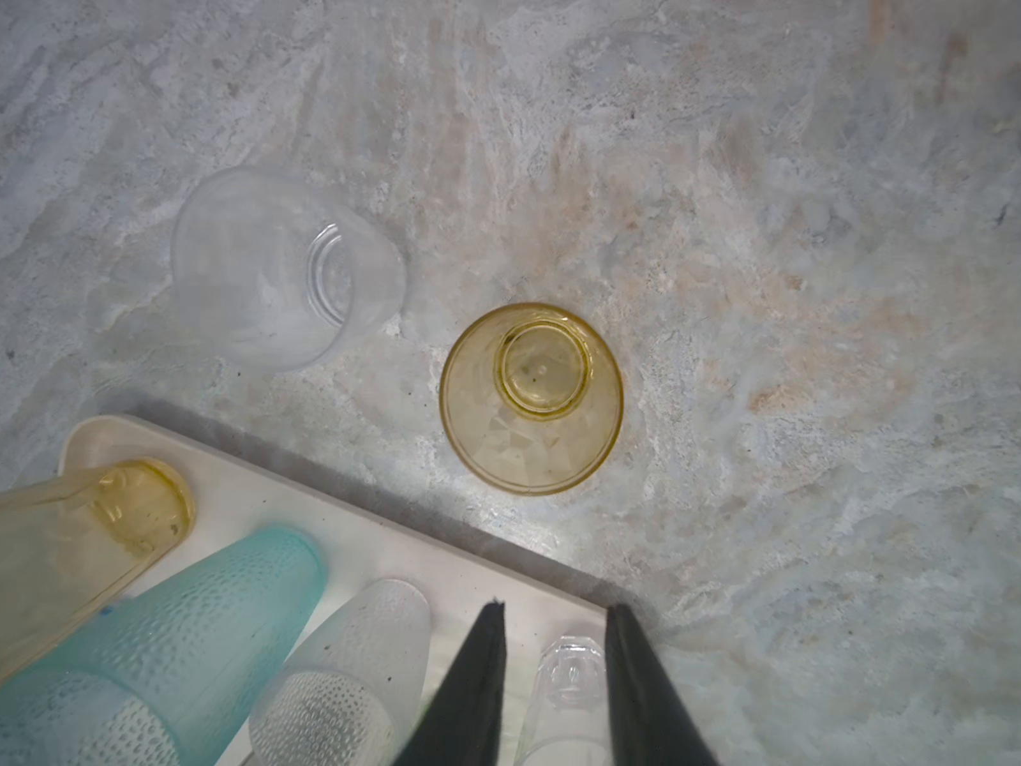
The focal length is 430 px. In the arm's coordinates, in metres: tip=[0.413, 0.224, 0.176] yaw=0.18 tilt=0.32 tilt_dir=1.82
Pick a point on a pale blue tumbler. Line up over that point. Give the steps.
Pale blue tumbler: pixel (143, 692)
Spot straight below the gripper: (570, 431)
Error right in the image ~ -0.159 m
Error up in the image ~ -0.069 m
Image right, in the arm's axes = (cos(yaw), sin(yaw)) = (cos(0.18), sin(0.18)) = (0.984, 0.179)
Image up, in the arm's axes = (-sin(yaw), cos(yaw)) = (-0.179, 0.984)
Move = error right * image right + error up * image up = -0.159 * (0.984, 0.179) + (-0.069) * (-0.179, 0.984) = (-0.144, -0.096) m
Target = tip + move = (0.413, 0.224) + (-0.144, -0.096) = (0.269, 0.128) m
Length of the move = sqrt((-0.144)**2 + (-0.096)**2) = 0.173 m
Lined up already (within 0.02 m)? 0.173 >= 0.02, so no
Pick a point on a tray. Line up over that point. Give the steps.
Tray: pixel (241, 496)
Spot straight below the gripper: (570, 431)
Error right in the image ~ -0.207 m
Error up in the image ~ -0.044 m
Image right, in the arm's axes = (cos(yaw), sin(yaw)) = (cos(0.18), sin(0.18)) = (0.984, 0.179)
Image up, in the arm's axes = (-sin(yaw), cos(yaw)) = (-0.179, 0.984)
Move = error right * image right + error up * image up = -0.207 * (0.984, 0.179) + (-0.044) * (-0.179, 0.984) = (-0.196, -0.080) m
Target = tip + move = (0.413, 0.224) + (-0.196, -0.080) = (0.217, 0.144) m
Length of the move = sqrt((-0.196)**2 + (-0.080)**2) = 0.212 m
Lined up already (within 0.02 m)? 0.212 >= 0.02, so no
